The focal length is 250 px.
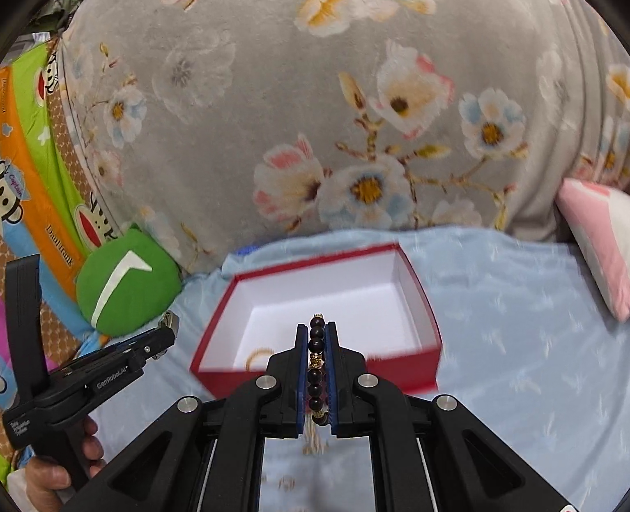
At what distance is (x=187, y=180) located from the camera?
1.773 feet

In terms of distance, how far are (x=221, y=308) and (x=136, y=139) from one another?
47.7cm

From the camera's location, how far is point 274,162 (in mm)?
506

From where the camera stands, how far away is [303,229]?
61.5 centimetres

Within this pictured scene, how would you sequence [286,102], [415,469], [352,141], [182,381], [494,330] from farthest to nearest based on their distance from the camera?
1. [352,141]
2. [286,102]
3. [182,381]
4. [494,330]
5. [415,469]

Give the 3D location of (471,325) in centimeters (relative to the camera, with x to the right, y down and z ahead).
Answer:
(25.2, 10.9, 34.4)

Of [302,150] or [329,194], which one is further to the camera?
[329,194]

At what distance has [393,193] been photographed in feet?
1.73

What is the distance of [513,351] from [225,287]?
25.17 inches

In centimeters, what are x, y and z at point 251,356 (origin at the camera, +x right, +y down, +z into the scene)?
(-11.1, 17.3, 40.8)

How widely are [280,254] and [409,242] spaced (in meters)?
0.30

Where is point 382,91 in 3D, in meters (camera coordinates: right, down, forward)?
(0.124, -0.307, 0.390)

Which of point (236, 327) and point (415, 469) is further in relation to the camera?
point (236, 327)

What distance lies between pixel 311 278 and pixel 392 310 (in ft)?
0.54

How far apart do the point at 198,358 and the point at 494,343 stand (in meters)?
0.44

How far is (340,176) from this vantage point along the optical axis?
51.8 cm

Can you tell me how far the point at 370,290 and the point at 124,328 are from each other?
2.190ft

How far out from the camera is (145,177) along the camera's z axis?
53.2 cm

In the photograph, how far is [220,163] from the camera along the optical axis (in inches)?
20.20

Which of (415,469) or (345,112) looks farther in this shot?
(345,112)

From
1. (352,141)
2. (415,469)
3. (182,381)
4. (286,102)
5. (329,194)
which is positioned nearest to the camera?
(415,469)

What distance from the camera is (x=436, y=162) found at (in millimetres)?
462

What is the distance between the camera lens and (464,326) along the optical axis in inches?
13.74
